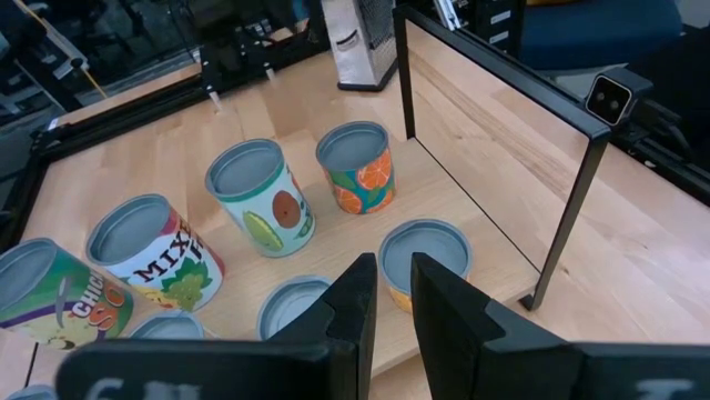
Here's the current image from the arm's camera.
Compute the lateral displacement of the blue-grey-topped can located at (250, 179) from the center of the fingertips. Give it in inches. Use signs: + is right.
-3.7
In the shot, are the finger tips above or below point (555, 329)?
above
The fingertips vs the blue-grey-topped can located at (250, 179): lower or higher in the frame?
lower
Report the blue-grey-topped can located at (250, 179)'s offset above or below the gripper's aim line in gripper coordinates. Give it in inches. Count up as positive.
-0.9
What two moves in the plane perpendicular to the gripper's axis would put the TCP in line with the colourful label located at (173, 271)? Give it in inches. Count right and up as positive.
[-5.9, -3.3]
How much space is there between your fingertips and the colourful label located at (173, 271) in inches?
8.6
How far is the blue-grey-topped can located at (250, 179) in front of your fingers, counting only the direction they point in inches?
6.8
